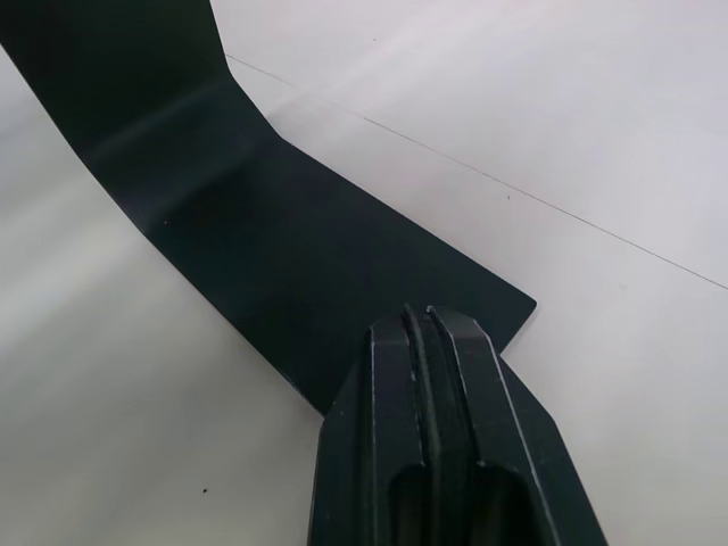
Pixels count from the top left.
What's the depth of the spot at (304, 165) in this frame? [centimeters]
14.6

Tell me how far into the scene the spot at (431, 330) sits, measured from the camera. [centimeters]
7.6

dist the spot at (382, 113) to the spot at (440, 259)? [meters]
0.092

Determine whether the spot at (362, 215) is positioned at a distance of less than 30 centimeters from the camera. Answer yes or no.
Yes

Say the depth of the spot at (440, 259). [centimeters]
12.2

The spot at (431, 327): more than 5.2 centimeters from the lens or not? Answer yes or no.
Yes

